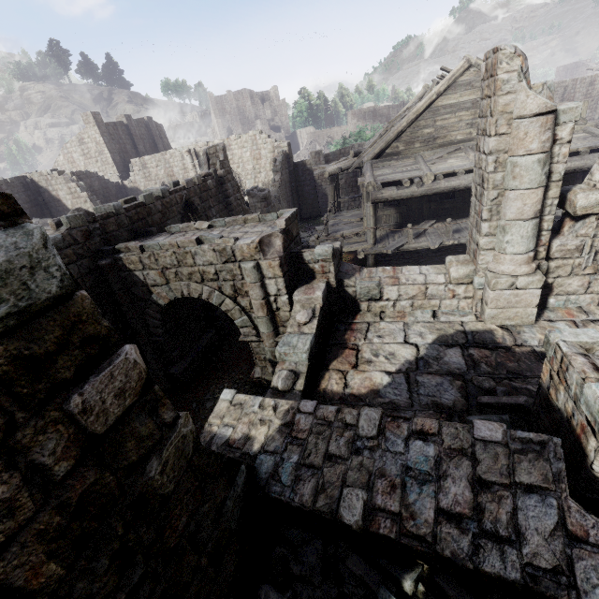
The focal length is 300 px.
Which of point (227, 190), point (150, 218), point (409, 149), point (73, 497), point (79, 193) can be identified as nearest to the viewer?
point (73, 497)

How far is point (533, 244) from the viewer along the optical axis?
20.5 feet

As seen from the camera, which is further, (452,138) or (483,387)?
(452,138)

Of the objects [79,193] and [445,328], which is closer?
[445,328]

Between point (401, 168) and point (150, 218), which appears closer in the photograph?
point (150, 218)

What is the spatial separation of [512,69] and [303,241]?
62.4 ft

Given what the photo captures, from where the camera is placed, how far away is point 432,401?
5.56 metres

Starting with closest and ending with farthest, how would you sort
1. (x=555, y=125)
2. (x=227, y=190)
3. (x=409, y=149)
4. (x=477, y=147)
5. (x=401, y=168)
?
1. (x=555, y=125)
2. (x=477, y=147)
3. (x=401, y=168)
4. (x=409, y=149)
5. (x=227, y=190)

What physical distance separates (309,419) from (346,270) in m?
5.23

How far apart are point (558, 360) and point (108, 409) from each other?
4.51 m

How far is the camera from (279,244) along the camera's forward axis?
745 centimetres

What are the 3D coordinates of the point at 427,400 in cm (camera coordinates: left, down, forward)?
(-239, 188, 560)

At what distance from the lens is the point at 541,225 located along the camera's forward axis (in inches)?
247

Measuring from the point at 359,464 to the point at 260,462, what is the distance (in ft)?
4.60

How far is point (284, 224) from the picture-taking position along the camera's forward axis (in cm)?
761

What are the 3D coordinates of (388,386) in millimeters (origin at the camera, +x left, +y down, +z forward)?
(-1812, 1755, 6070)

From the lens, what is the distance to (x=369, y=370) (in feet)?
21.5

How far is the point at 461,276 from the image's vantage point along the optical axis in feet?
24.3

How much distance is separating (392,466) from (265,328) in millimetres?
5237

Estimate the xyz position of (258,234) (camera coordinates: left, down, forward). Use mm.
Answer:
(1031, -1648, 7586)

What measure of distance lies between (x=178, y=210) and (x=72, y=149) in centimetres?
3176

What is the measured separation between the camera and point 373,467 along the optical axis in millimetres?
3514

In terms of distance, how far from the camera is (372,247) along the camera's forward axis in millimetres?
13172
